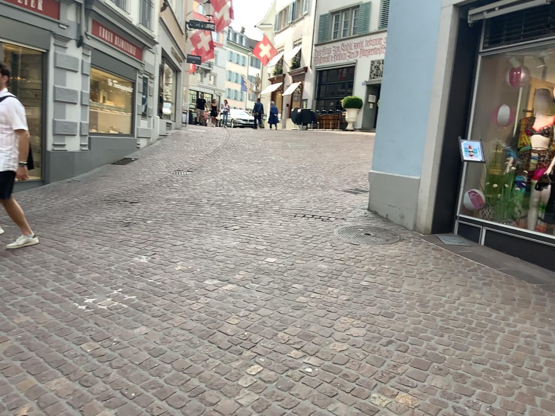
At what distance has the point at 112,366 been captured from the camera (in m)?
2.52

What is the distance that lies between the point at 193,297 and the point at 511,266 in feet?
10.1

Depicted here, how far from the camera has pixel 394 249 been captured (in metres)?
4.84

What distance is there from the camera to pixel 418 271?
4.18 meters

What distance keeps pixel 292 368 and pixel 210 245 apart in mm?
2488

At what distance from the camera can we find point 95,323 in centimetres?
306

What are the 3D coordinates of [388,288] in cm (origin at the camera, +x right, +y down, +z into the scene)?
(93, 65, 372)

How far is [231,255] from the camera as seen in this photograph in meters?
4.47

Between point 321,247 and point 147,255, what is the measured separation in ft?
5.74

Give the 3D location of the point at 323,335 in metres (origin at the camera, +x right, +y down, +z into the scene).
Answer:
(0.31, 0.80, 2.87)

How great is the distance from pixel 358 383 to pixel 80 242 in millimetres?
3597

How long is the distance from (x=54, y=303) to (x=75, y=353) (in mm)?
871

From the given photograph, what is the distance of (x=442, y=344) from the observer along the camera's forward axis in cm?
279

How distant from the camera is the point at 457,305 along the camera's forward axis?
341cm

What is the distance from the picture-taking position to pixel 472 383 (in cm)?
238

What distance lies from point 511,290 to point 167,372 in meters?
2.86

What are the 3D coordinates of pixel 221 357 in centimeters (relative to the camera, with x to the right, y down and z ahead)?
(-29, 84, 261)

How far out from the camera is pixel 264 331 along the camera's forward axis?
292 centimetres
